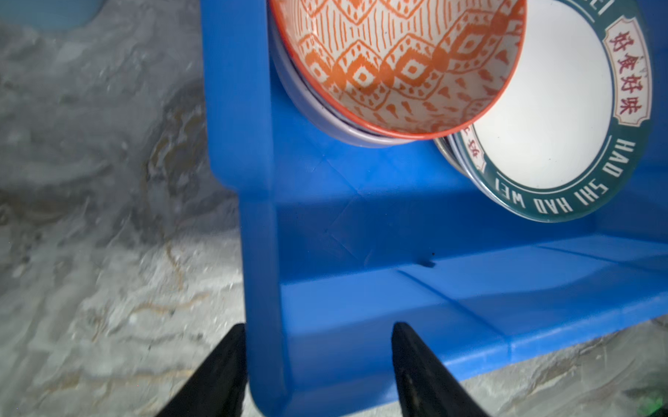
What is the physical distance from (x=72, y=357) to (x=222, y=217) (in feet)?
0.370

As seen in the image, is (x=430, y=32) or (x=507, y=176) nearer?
(x=430, y=32)

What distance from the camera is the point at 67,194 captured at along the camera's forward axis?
13.8 cm

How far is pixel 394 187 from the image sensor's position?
0.622 feet

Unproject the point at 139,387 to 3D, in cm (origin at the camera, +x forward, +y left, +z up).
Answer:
(15.6, 12.3, -10.5)

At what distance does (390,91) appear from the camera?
0.497 ft

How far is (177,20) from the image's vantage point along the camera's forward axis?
0.150 m

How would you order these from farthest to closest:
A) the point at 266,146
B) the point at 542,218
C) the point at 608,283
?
1. the point at 542,218
2. the point at 608,283
3. the point at 266,146

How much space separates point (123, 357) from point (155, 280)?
47 mm

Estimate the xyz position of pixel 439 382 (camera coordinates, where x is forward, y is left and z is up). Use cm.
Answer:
(6.5, -2.6, -4.0)

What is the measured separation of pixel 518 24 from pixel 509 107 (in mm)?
68

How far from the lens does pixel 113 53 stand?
141 millimetres

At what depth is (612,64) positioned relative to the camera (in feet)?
0.646

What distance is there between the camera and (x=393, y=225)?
7.54 inches

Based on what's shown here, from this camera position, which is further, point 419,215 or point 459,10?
point 419,215

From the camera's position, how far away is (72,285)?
0.465 feet

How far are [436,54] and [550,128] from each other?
11.5 centimetres

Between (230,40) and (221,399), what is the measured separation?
9.9cm

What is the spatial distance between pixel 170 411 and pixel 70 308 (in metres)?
0.139

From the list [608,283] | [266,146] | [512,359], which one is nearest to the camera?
[266,146]

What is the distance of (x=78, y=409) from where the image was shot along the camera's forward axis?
0.147m

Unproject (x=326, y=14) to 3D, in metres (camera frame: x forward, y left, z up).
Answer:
(0.142, 0.005, 0.107)
